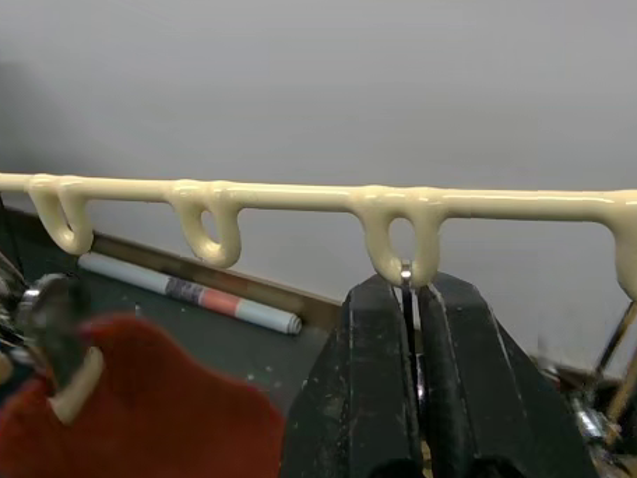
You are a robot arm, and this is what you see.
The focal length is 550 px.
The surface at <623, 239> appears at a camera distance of 82 mm.
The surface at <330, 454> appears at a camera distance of 62 mm.
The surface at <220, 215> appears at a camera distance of 105 mm.
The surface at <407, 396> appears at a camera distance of 66 mm.
